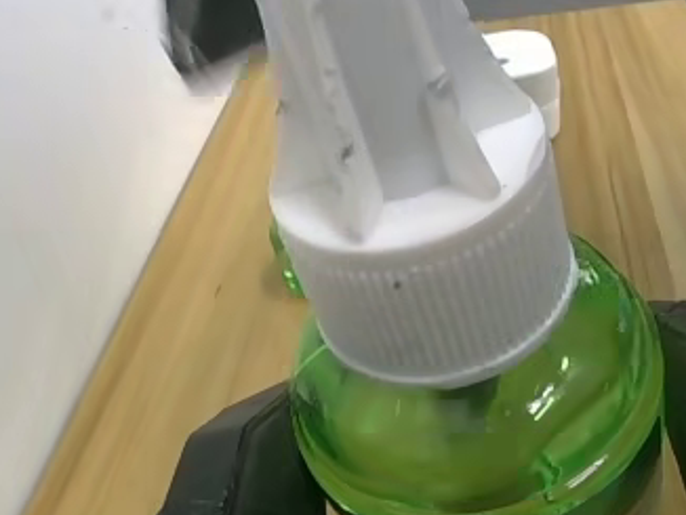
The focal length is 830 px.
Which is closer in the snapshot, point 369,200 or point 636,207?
point 369,200

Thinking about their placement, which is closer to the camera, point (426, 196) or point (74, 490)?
point (426, 196)

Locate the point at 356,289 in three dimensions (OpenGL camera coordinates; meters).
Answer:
(0.001, -0.003, -0.071)

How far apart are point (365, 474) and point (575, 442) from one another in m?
0.021

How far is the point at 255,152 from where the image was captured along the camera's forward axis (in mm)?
422

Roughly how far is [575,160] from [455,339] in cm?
32.9

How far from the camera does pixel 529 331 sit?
0.074 metres

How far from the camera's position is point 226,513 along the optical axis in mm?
71

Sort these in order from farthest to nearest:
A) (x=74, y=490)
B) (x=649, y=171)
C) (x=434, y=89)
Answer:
(x=649, y=171) > (x=74, y=490) > (x=434, y=89)

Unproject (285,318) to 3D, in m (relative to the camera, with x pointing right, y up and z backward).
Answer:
(-0.022, -0.024, -0.323)

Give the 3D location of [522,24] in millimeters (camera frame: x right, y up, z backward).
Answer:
(112, 144, -518)

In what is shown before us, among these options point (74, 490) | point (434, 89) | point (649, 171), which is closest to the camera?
point (434, 89)

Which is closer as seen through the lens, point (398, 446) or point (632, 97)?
point (398, 446)

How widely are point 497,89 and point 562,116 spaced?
0.361 m

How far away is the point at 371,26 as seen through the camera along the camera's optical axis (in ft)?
0.219

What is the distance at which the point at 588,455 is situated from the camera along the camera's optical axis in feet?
0.253

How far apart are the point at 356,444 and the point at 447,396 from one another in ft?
0.036

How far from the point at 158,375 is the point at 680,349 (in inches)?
9.61

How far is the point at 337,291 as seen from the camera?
73mm

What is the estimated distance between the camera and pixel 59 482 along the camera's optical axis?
0.888 feet

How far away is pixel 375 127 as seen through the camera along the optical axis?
68 millimetres

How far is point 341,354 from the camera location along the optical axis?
0.079m
